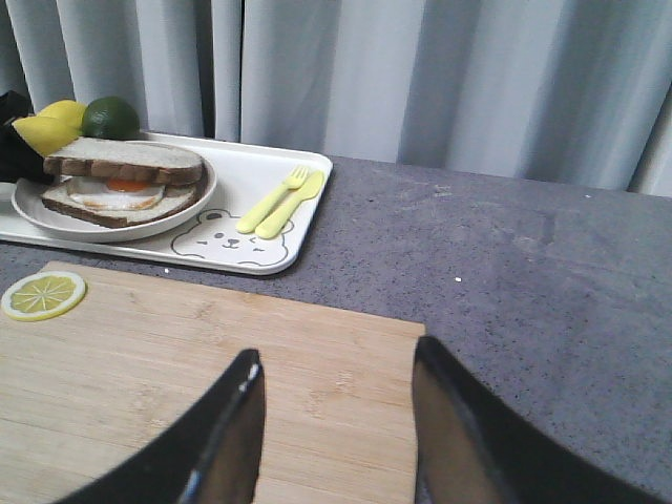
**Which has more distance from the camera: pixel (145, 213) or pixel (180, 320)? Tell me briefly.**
That would be pixel (145, 213).

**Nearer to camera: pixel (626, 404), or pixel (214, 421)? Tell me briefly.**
Closer: pixel (214, 421)

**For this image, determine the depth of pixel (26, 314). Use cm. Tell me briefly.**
Its depth is about 38.7 centimeters.

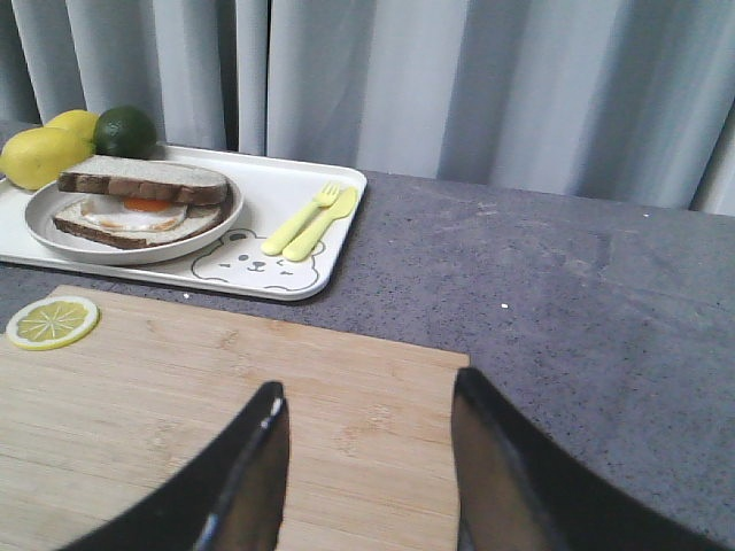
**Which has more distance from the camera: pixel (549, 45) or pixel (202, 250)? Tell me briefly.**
That would be pixel (549, 45).

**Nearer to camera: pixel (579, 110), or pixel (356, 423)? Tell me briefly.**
Closer: pixel (356, 423)

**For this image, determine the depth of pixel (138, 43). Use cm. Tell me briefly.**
Its depth is about 73.9 centimeters.

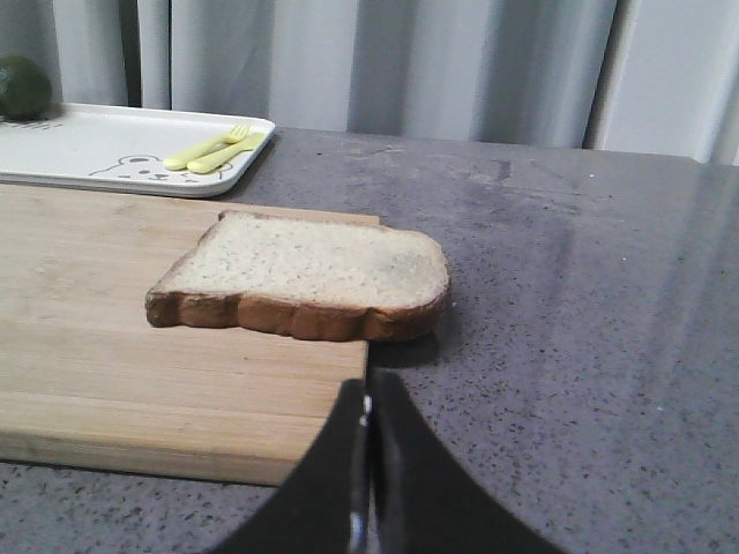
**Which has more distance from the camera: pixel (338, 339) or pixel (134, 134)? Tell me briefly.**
That would be pixel (134, 134).

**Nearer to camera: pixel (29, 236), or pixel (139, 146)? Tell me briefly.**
Closer: pixel (29, 236)

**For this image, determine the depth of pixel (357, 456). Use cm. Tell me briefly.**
Its depth is about 8.2 centimeters.

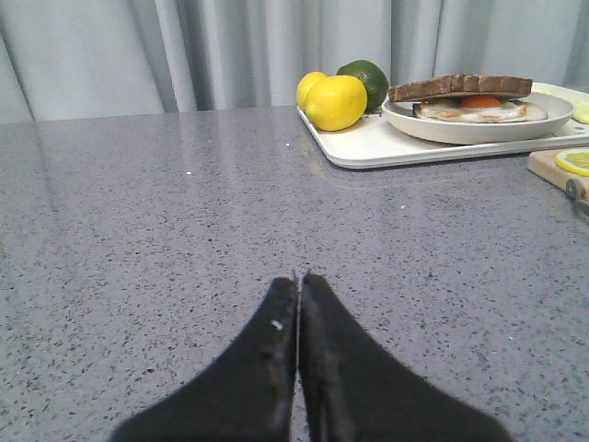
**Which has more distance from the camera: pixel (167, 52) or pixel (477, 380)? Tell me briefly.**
That would be pixel (167, 52).

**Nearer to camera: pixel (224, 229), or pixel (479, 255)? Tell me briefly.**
Closer: pixel (479, 255)

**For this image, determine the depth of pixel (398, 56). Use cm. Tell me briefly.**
Its depth is about 71.7 centimeters.

